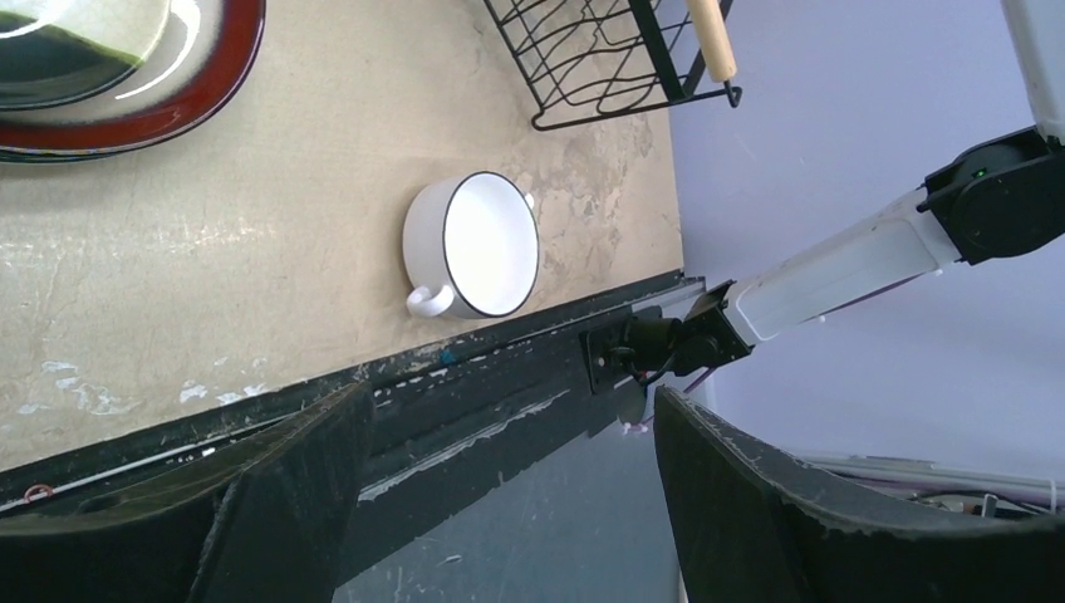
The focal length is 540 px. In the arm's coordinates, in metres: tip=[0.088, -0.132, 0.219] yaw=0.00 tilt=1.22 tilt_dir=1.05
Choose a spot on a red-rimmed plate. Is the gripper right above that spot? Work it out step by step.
Red-rimmed plate: at (186, 82)
Where the gripper would land: (185, 377)
Offset right in the image ≈ -0.022 m
Offset up in the image ≈ 0.140 m
Image right, in the arm's axes = (cos(yaw), sin(yaw)) = (cos(0.00), sin(0.00)) = (1.000, 0.000)
Image up, in the arm's axes = (-sin(yaw), cos(yaw)) = (0.000, 1.000)
Move = offset right × image right + offset up × image up = -0.022 × (1.000, 0.000) + 0.140 × (0.000, 1.000) = (-0.022, 0.140) m
Target = tip + move = (0.088, -0.132) + (-0.022, 0.140) = (0.066, 0.008) m
Distance to move = √((-0.022)² + 0.140²) = 0.142 m
Lined up (within 0.02 m)? 0.142 ≥ 0.02, so no
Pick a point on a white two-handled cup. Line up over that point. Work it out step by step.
White two-handled cup: at (471, 239)
Where the gripper would land: (185, 377)
Offset right in the image ≈ 0.195 m
Offset up in the image ≈ 0.107 m
Image right, in the arm's axes = (cos(yaw), sin(yaw)) = (cos(0.00), sin(0.00)) = (1.000, 0.000)
Image up, in the arm's axes = (-sin(yaw), cos(yaw)) = (0.000, 1.000)
Move = offset right × image right + offset up × image up = 0.195 × (1.000, 0.000) + 0.107 × (0.000, 1.000) = (0.195, 0.107) m
Target = tip + move = (0.088, -0.132) + (0.195, 0.107) = (0.283, -0.025) m
Distance to move = √(0.195² + 0.107²) = 0.222 m
Lined up already (within 0.02 m)? 0.222 ≥ 0.02, so no
